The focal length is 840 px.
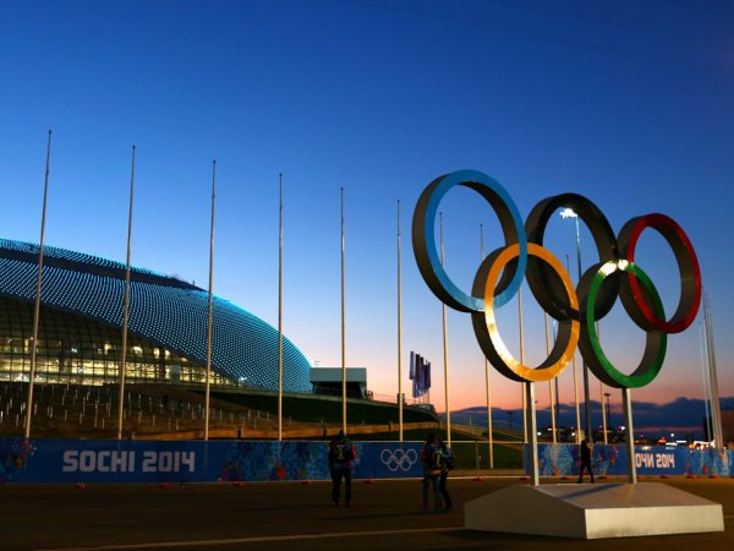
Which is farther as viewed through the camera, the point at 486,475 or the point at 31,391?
the point at 486,475

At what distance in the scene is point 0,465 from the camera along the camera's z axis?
2984cm

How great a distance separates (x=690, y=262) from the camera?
63.6 feet

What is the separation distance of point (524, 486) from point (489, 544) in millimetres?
2416

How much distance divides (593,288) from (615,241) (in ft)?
4.44

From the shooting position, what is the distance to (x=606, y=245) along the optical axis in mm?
18422

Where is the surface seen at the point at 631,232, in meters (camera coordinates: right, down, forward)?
(5.84, -0.96, 18.61)

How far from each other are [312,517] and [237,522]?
1.91 meters

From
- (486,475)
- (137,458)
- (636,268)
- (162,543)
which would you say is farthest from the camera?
(486,475)

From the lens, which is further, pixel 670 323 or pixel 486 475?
pixel 486 475

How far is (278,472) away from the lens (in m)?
34.6

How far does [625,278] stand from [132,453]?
20124 mm

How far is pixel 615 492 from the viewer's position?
15.4 metres

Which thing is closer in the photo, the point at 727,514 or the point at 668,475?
the point at 727,514

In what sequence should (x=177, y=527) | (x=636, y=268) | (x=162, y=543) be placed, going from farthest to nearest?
(x=636, y=268), (x=177, y=527), (x=162, y=543)

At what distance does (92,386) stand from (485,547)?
63533 mm

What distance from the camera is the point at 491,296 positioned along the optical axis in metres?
16.4

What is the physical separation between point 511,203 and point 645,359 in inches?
207

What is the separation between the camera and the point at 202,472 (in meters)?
32.3

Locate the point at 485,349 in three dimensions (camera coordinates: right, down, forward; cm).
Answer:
(230, 144, 1642)

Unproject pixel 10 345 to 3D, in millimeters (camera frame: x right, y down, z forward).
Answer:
(-33331, 6575, 78938)

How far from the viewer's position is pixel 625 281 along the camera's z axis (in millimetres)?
18531

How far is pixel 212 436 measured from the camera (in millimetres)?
56375
